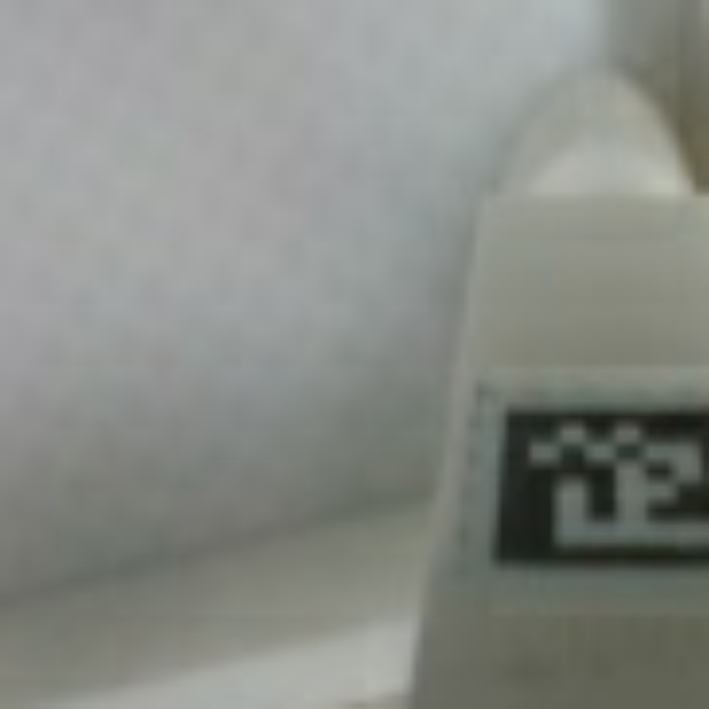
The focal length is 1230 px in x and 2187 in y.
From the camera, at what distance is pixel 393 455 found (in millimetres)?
202

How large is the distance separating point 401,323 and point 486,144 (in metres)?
0.021

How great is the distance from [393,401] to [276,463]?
2.0 cm

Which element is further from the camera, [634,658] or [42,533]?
[42,533]

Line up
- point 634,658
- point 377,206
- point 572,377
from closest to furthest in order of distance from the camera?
point 634,658 → point 572,377 → point 377,206

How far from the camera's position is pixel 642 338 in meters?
0.125

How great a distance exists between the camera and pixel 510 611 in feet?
0.300

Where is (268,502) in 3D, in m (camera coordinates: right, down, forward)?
(-0.014, 0.014, 0.207)

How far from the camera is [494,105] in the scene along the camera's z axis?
7.46 inches

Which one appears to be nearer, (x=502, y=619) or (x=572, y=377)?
(x=502, y=619)

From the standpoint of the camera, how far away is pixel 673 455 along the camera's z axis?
0.350 feet

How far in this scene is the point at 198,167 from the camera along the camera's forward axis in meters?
0.199

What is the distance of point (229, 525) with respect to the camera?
20.9 centimetres

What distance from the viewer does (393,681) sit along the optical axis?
0.189 metres

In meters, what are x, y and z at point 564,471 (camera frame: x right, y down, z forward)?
(0.018, 0.006, 0.107)

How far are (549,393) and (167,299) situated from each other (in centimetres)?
9.8

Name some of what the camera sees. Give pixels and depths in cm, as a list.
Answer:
- tabletop (74, 323): 20.7 cm
